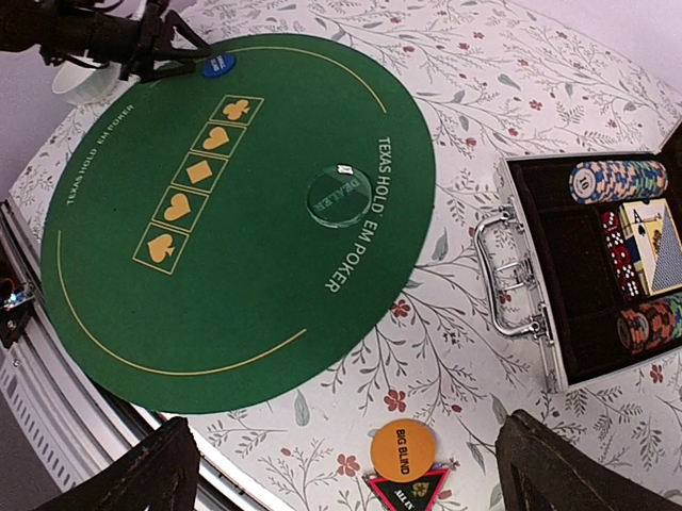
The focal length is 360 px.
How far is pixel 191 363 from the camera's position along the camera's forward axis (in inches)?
11.15

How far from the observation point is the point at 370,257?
30.4 cm

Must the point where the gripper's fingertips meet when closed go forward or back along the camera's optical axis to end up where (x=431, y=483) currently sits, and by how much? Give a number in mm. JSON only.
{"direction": "forward", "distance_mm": 131}

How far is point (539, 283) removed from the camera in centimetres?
25.1

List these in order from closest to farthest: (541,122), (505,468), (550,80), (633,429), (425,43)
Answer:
(505,468) → (633,429) → (541,122) → (550,80) → (425,43)

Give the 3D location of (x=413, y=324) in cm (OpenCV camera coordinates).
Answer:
(5.6, 5.6, 28.1)

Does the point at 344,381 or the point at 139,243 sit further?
the point at 139,243

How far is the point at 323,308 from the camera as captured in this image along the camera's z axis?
291 millimetres

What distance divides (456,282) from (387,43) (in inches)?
12.68

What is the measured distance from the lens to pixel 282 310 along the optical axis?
0.964 ft

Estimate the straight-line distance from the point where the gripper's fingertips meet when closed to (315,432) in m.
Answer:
0.186

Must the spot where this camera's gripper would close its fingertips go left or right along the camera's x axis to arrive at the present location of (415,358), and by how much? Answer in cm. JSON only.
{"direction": "right", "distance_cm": 5.5}

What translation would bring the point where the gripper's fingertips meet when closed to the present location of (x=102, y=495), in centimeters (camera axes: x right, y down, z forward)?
(-5.1, -0.3, -4.2)

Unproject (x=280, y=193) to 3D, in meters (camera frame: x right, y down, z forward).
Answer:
(-0.058, -0.056, 0.337)

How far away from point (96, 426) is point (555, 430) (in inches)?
16.23

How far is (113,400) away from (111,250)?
15.7 centimetres

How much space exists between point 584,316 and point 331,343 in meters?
0.208

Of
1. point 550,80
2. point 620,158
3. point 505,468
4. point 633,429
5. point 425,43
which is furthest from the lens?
point 425,43

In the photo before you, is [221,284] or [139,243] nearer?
[221,284]

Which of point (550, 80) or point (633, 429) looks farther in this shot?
point (550, 80)

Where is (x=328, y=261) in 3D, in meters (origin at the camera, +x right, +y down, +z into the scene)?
(-0.012, 0.007, 0.306)

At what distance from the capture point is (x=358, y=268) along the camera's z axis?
0.987 feet

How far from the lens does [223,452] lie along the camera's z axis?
25.5 cm

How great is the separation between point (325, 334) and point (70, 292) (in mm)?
290

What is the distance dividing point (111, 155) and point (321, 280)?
32.8cm

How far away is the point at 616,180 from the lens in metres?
0.267

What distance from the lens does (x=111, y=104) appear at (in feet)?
1.422
